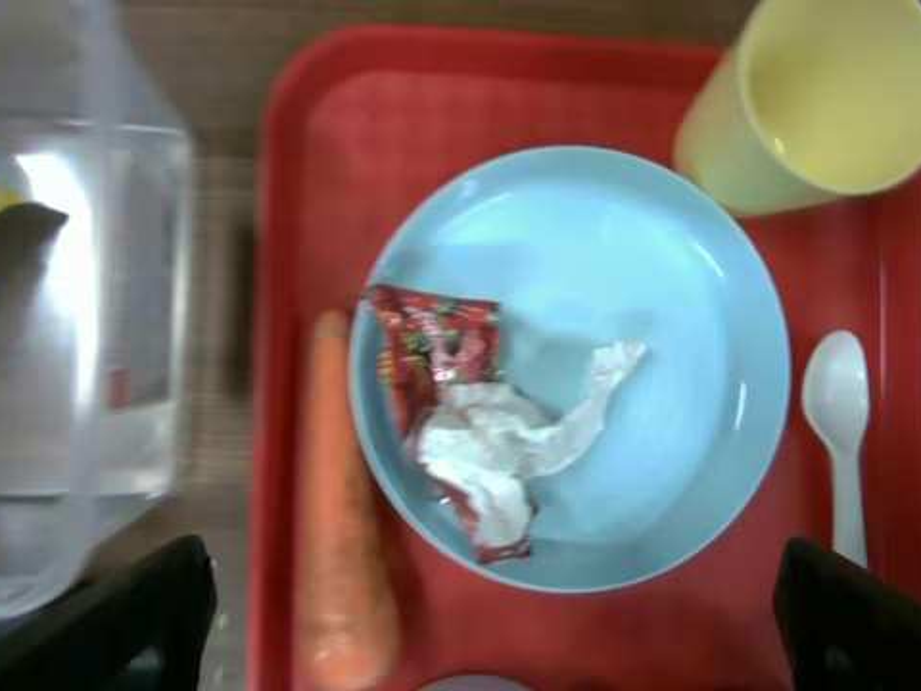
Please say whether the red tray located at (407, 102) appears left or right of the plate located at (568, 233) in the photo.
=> left
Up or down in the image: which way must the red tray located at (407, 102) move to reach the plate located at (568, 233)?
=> down
